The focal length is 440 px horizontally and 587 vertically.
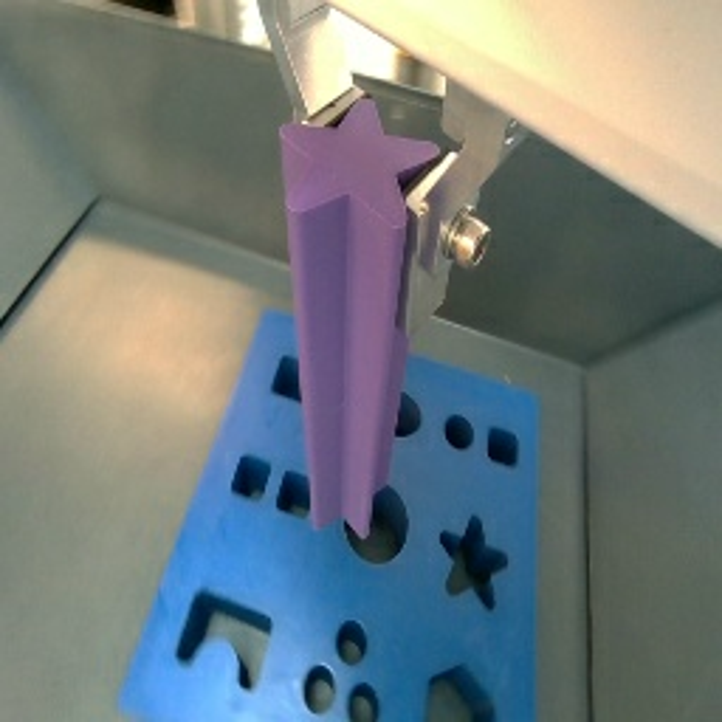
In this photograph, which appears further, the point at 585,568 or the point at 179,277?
the point at 179,277

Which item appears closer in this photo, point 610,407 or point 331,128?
point 331,128

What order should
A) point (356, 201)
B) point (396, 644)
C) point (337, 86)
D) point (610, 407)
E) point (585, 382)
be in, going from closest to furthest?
point (356, 201), point (337, 86), point (396, 644), point (610, 407), point (585, 382)

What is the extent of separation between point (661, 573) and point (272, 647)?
260mm

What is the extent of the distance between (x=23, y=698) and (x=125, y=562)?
78mm

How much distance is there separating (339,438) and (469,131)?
0.329ft

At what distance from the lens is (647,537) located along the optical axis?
1.025ft

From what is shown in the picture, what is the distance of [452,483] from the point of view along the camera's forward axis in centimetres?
31.0

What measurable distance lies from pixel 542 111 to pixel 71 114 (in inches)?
19.27

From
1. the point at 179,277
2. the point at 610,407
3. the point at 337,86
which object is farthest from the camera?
the point at 179,277

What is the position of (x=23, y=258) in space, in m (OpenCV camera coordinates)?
(-0.316, -0.074, 0.419)

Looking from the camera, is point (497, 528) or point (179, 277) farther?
point (179, 277)

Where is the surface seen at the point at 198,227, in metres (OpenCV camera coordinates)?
(-0.167, -0.109, 0.475)

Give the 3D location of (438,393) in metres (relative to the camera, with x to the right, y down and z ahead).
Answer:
(0.066, 0.019, 0.342)

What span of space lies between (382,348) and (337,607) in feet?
0.597

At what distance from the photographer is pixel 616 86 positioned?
6.5 cm

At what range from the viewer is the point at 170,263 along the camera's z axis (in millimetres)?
456

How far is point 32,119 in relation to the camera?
1.373 ft

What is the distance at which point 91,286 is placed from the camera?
432 mm

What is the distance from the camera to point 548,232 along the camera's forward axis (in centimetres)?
37.1

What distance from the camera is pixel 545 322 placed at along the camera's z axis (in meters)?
0.413

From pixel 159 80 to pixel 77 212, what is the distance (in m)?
0.163

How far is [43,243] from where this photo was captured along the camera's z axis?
43.6 cm
